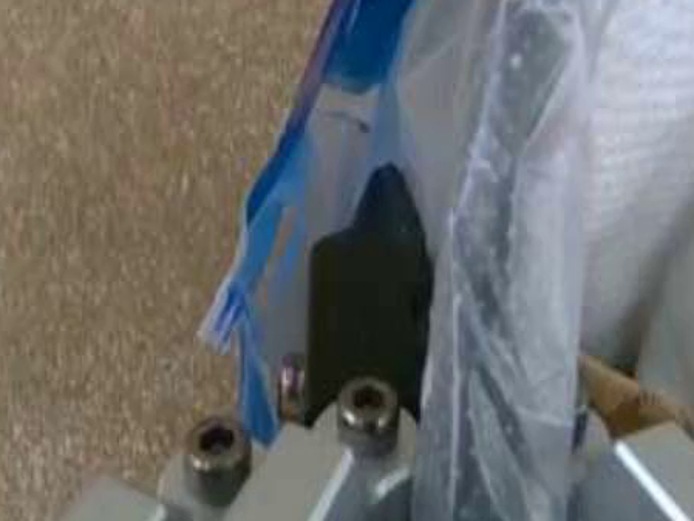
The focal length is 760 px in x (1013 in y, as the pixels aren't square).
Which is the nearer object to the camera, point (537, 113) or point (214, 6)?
point (537, 113)

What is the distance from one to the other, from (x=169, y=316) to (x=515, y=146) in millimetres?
296

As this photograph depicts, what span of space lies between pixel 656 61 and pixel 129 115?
31.8 cm

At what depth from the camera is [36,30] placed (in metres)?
0.392

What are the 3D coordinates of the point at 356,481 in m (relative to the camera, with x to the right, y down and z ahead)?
(0.001, 0.020, 0.093)

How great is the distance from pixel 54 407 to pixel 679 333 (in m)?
0.285

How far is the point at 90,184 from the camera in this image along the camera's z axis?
14.83 inches

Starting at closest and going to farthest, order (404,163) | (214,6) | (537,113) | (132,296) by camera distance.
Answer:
(537,113) < (404,163) < (132,296) < (214,6)

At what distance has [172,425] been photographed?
1.168 feet

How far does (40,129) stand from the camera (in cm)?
37.9

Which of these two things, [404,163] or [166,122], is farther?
[166,122]

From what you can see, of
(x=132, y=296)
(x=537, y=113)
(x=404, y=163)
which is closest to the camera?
(x=537, y=113)

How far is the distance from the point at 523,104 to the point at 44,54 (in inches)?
13.89

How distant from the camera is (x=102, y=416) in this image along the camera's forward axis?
1.150ft

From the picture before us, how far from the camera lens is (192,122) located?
15.56 inches

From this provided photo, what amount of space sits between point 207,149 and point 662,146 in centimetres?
29.5

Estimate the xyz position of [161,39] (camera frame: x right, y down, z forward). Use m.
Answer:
(-0.100, -0.089, 0.404)

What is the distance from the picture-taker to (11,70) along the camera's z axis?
1.259 feet

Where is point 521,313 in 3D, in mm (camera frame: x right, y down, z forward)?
(21, 5, 93)

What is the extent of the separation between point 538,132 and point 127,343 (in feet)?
0.985

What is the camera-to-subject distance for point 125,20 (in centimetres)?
40.2

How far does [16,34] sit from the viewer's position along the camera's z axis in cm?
38.9

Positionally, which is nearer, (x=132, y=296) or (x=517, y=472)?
(x=517, y=472)
